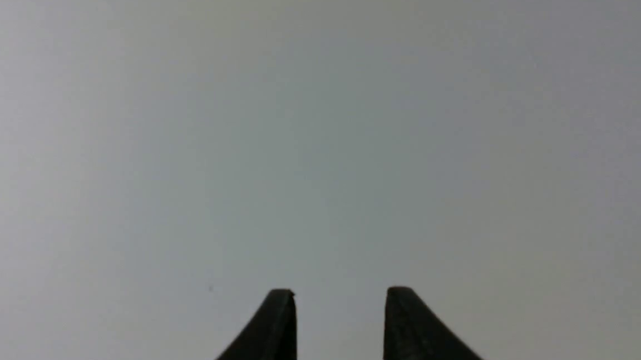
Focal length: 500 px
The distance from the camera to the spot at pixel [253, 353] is 85 mm.
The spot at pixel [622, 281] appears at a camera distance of 397 mm.
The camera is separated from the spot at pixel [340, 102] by 406 mm.
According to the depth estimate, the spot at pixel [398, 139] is 404 mm from the camera.
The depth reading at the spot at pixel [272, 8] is 409 mm.
